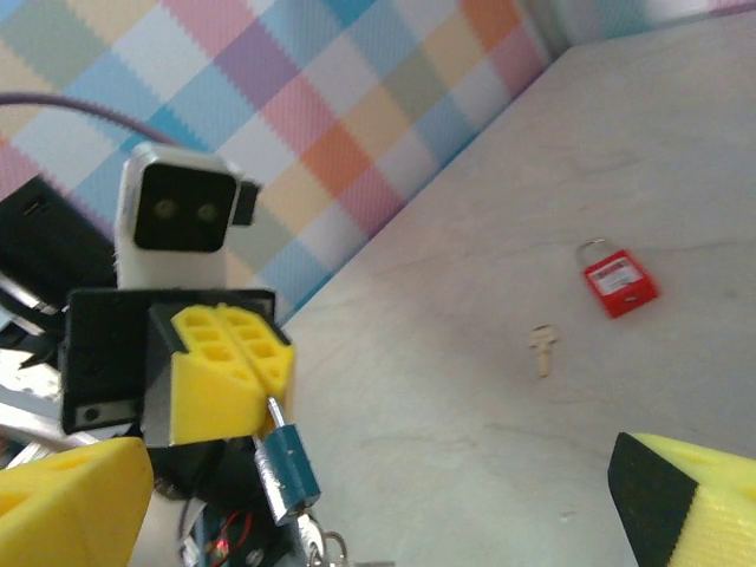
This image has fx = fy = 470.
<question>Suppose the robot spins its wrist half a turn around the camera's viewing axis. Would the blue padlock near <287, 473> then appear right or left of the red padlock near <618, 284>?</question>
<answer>right</answer>
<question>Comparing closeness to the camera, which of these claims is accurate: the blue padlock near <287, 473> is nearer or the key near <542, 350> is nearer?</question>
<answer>the blue padlock is nearer</answer>
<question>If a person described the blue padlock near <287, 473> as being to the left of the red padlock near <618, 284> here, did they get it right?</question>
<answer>yes</answer>
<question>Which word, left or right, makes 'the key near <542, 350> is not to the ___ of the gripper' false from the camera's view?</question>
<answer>right</answer>
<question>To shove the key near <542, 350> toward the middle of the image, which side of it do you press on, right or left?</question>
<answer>right</answer>
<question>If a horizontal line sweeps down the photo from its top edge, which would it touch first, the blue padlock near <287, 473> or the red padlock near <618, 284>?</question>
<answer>the red padlock</answer>
